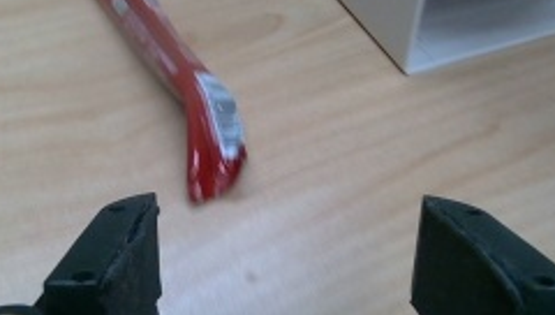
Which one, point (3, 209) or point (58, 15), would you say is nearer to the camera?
point (3, 209)

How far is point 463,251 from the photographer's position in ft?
0.277

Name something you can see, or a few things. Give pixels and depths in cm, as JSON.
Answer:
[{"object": "sachet", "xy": [169, 66], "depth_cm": 18.8}]

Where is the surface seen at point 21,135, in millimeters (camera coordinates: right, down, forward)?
(-92, -8, 174)

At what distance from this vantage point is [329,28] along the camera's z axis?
23.7 centimetres

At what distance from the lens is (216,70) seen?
209 mm

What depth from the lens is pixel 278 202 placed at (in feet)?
0.559

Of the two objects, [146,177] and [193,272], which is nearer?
[193,272]

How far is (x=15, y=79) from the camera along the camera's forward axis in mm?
191

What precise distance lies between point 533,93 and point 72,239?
195 mm

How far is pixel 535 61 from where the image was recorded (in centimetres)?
24.0

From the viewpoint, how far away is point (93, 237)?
0.261 ft

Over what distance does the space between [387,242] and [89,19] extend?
157 millimetres

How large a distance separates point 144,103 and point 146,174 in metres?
0.035

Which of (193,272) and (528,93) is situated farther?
(528,93)

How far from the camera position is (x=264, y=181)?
0.175 m

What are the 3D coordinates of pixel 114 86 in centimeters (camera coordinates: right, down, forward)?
(-6.4, -2.7, 19.5)

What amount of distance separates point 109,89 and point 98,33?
0.116 ft
